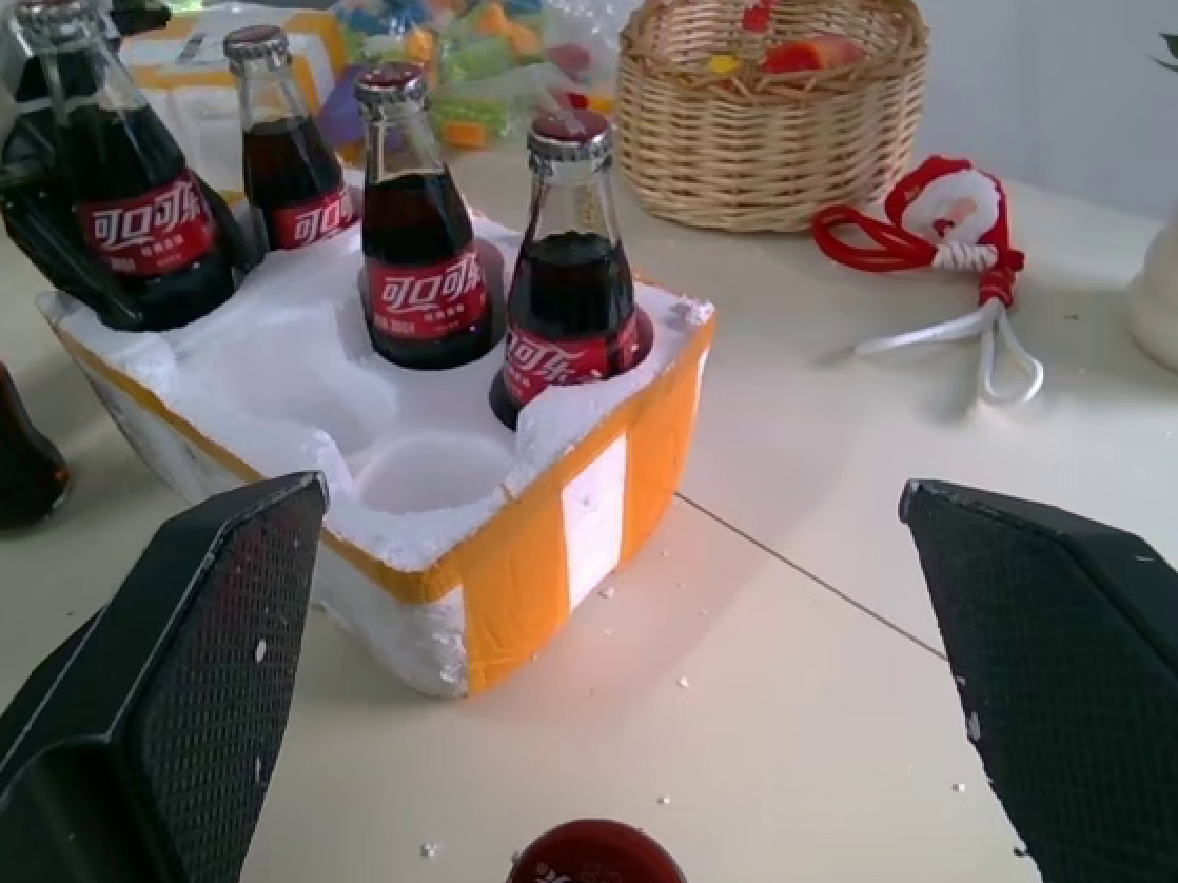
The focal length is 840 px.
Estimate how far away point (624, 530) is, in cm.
33.6
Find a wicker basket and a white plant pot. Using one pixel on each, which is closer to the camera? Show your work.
Wicker basket: at (749, 148), depth ~ 49.9 cm
White plant pot: at (1143, 300), depth ~ 42.9 cm
Compare the depths: 42.9 < 49.9
Closer to the camera: white plant pot
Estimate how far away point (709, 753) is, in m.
0.300
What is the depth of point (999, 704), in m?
0.083
